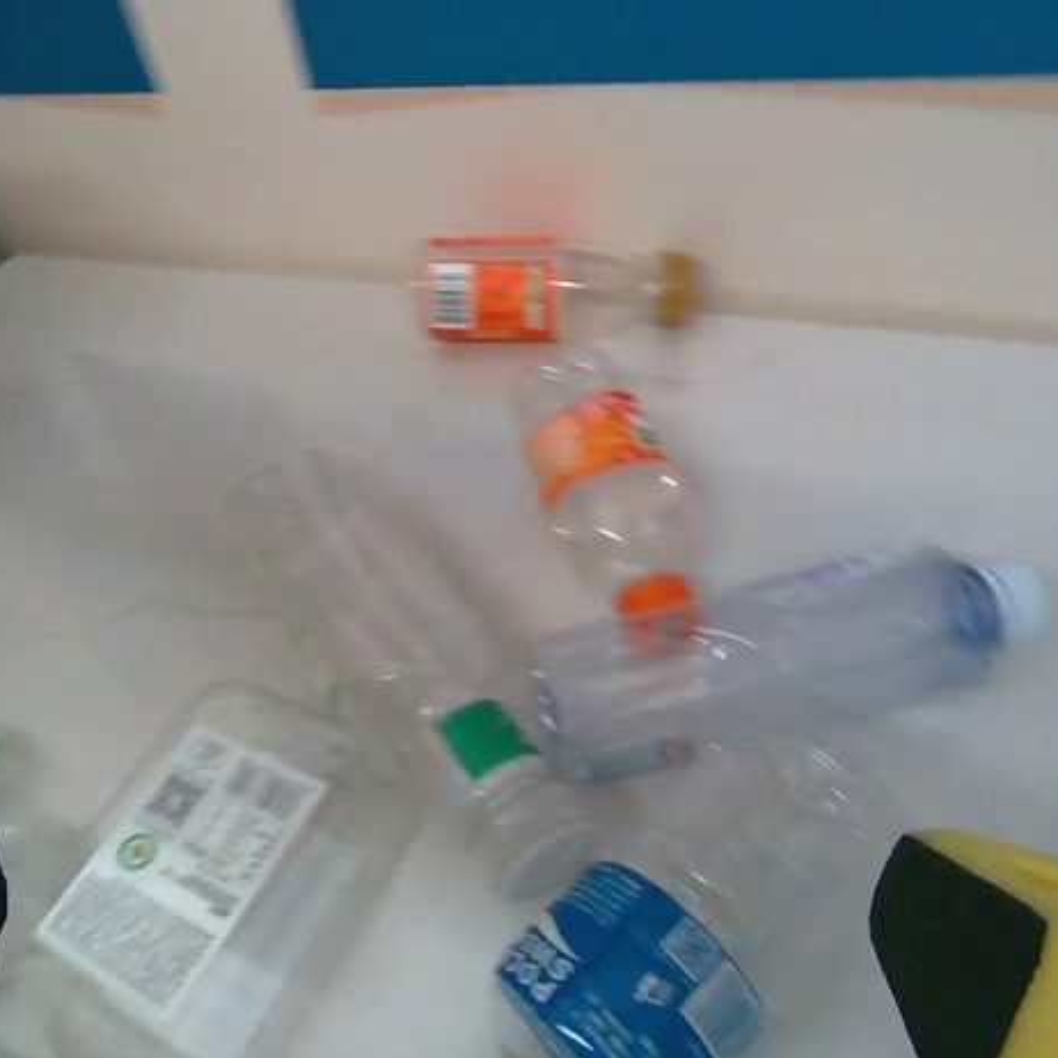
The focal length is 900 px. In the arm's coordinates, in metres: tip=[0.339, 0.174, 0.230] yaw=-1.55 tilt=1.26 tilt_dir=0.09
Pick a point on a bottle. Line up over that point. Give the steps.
Bottle: pixel (486, 287)
Spot straight below the gripper: below the picture
Gap right in the picture ≈ -0.003 m
Gap up in the picture ≈ 0.415 m
Picture right, in the arm's axes = (cos(yaw), sin(yaw)) = (cos(-1.55), sin(-1.55)) = (0.021, -1.000)
Picture up, in the arm's axes = (-sin(yaw), cos(yaw)) = (1.000, 0.021)
Move = gap right × picture right + gap up × picture up = -0.003 × (0.021, -1.000) + 0.415 × (1.000, 0.021) = (0.415, 0.012) m
Goal = tip + move = (0.339, 0.174) + (0.415, 0.012) = (0.754, 0.186) m
Length of the move = √(0.415² + 0.012²) = 0.415 m
Lined up before the move (within 0.02 m)? 0.415 ≥ 0.02, so no
